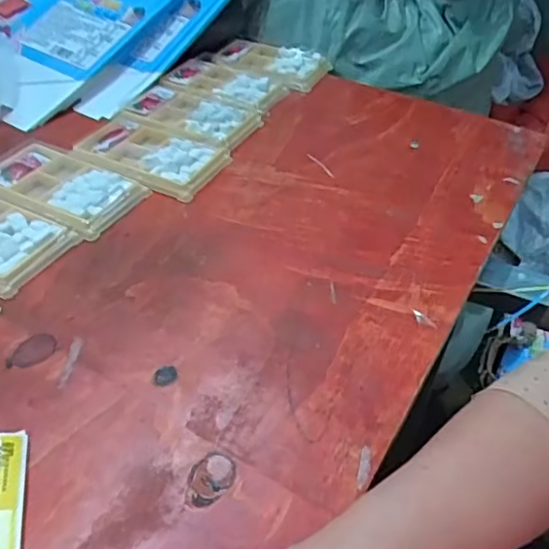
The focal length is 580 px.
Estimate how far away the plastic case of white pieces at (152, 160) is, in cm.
53.9
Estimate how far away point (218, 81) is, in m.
0.639
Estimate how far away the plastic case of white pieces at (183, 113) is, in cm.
59.1
